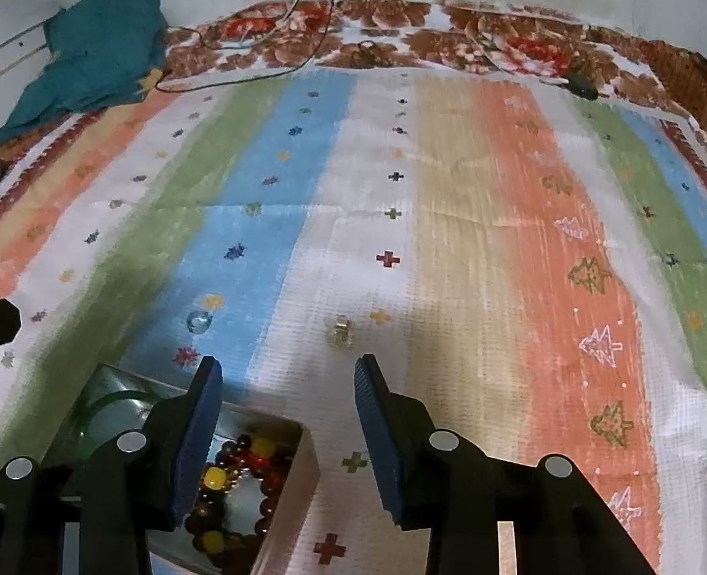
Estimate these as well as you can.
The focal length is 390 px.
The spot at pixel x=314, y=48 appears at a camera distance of 0.709 meters.
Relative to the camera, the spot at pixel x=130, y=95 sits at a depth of 0.656 meters.
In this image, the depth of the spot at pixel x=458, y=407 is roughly 0.246 meters.
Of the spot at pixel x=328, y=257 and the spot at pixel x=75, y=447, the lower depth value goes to the spot at pixel x=75, y=447.
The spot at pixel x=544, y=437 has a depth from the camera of 0.228 meters.
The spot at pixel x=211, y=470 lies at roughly 0.205 meters from the camera.
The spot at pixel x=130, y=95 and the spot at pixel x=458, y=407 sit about 0.826 meters from each other.
